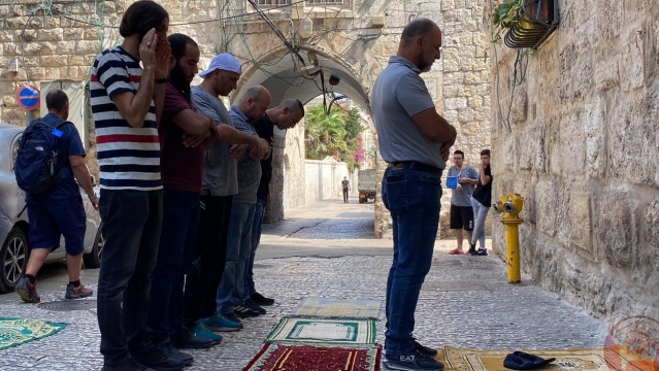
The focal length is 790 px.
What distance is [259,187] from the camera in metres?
6.08

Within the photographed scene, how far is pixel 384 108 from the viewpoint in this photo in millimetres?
4170

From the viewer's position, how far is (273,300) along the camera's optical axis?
6.44 meters

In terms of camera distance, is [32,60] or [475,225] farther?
[32,60]

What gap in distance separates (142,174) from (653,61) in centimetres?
275

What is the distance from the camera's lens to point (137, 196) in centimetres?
367

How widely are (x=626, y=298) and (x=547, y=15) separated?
2.90 m

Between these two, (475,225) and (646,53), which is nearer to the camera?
(646,53)

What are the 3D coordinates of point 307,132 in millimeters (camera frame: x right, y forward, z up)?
(-1519, 55155, 3710)

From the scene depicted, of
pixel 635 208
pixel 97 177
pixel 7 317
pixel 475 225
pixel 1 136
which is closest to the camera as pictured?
pixel 635 208

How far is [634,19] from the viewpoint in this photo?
4639 millimetres

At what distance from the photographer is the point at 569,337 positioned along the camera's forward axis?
4.88m

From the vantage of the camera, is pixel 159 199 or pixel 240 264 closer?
pixel 159 199

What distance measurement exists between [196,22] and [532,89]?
9.69m

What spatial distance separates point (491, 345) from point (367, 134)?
71.3m

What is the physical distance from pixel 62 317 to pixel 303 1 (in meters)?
11.5

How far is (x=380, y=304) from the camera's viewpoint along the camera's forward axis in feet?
20.9

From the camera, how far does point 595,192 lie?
5.49 metres

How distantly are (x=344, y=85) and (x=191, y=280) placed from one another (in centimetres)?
1630

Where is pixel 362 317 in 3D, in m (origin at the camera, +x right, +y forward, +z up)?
(0.23, 5.62, -0.94)

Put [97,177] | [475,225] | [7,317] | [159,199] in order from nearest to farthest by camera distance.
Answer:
[159,199], [7,317], [475,225], [97,177]

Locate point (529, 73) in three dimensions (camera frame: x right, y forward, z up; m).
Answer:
(2.02, 8.09, 1.13)

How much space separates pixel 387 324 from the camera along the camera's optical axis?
166 inches
